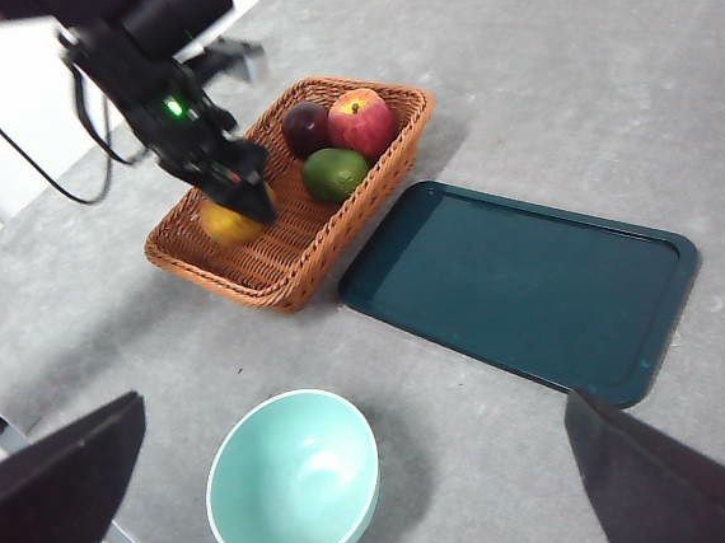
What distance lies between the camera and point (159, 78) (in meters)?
0.418

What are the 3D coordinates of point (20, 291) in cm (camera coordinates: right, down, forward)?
(-40.4, 2.4, 67.7)

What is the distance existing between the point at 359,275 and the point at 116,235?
0.337 m

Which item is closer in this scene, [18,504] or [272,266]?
[18,504]

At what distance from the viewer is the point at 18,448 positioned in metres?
0.542

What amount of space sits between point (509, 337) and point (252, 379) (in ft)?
0.733

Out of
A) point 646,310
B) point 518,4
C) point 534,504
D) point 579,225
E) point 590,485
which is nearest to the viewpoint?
point 590,485

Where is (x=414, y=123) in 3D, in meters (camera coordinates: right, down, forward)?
(0.050, -0.144, 0.559)

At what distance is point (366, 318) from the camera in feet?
1.674

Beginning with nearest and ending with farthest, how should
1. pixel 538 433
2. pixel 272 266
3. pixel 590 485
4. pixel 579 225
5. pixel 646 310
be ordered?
pixel 590 485 < pixel 538 433 < pixel 646 310 < pixel 579 225 < pixel 272 266

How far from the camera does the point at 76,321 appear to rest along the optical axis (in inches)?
24.34

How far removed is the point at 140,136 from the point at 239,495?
27.7 centimetres

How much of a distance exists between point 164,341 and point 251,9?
667 mm

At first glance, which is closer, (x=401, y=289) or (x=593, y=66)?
(x=401, y=289)

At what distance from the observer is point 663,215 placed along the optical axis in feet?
1.599

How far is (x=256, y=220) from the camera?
0.540 m

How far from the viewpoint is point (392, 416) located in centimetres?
44.7

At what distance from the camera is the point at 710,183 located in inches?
19.45

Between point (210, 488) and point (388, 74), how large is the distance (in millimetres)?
550

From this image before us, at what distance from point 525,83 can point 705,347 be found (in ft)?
1.184

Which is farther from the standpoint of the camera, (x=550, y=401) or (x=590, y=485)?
(x=550, y=401)

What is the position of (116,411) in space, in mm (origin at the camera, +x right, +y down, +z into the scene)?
(-47, 27, 110)

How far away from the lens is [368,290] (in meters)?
0.525
